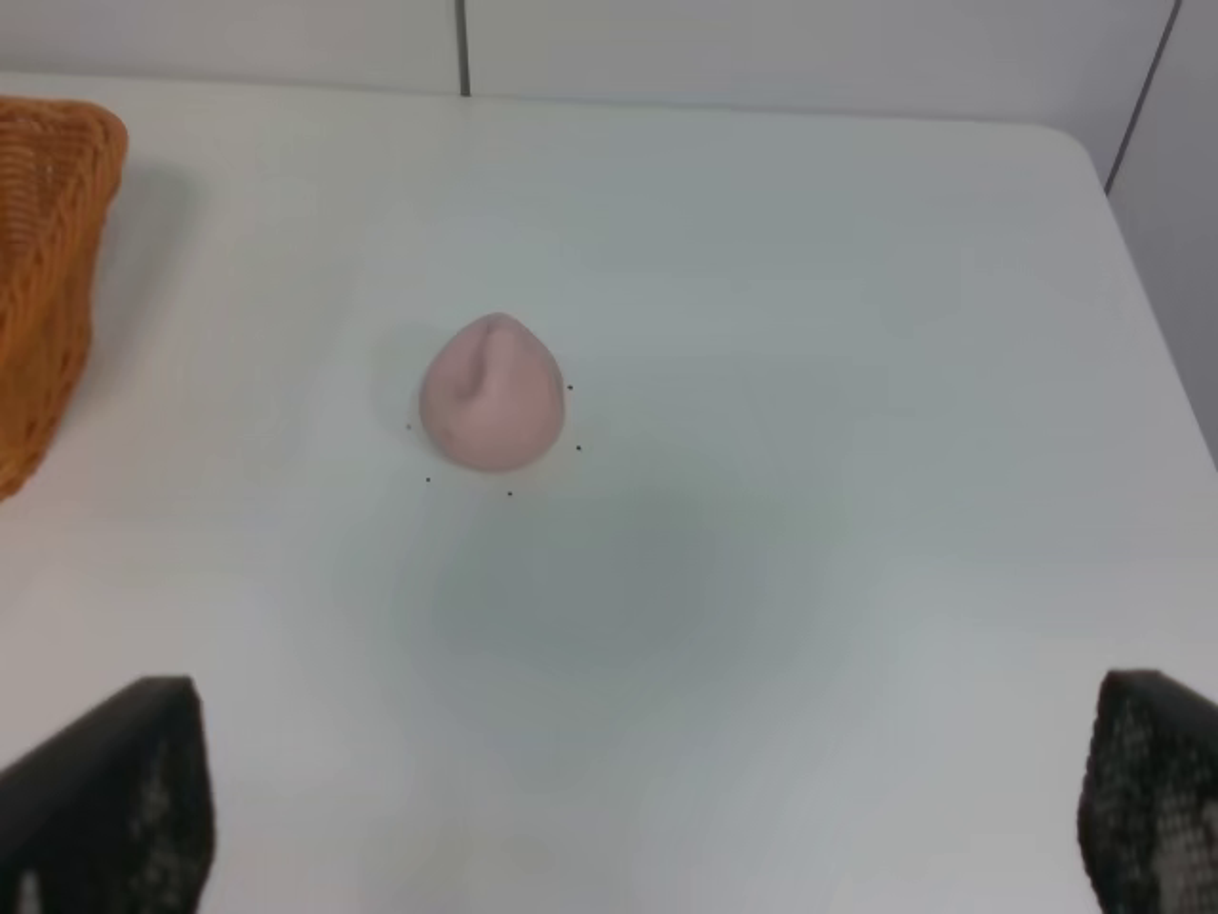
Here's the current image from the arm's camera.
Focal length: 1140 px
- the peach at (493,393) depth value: 46.1 centimetres
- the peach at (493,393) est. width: 6.1 centimetres
